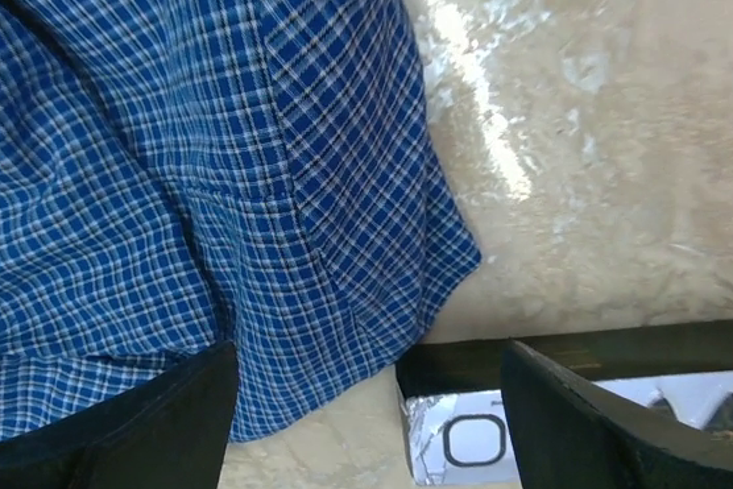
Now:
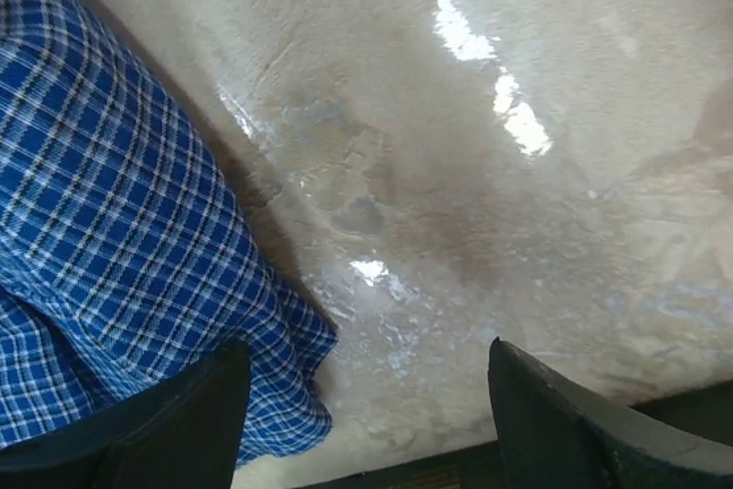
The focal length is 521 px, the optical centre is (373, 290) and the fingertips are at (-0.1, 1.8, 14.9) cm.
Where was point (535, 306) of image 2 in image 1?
[693, 198]
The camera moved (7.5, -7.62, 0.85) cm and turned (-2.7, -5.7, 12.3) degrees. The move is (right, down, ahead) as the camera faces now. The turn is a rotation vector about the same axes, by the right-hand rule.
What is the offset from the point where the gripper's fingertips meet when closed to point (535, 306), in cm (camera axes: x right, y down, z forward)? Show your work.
Match in image 1: (693, 198)
Lens distortion: small
With the camera's turn undone = (693, 198) rotated by (2.7, 5.7, -12.3) degrees = (741, 88)
Parallax in y = 88 − 306 = -218 px
Pixels from centre = 88 − 290 = -202 px
Depth = (focal length × move down − pixels from centre × move ahead) / parallax = (521 × (-7.62) − (-202) × 0.85) / (-218) = (-3970.02 − (-171.7)) / (-218) = -3798.32 / (-218) = 17.4 cm
Right of the camera = (x − centre x) × depth / focal length = (535 − 373) × 17.4 / 521 = 5.4 cm
Down from the camera = (y − centre y) × depth / focal length = (306 − 290) × 17.4 / 521 = 0.5 cm
Offset = (right, down, depth) − fingertips = (5.4, 0.5, 17.4) − (-0.1, 1.8, 14.9) = (5.5, -1.3, 2.5) cm
Would the fingertips close on that exact spot? no
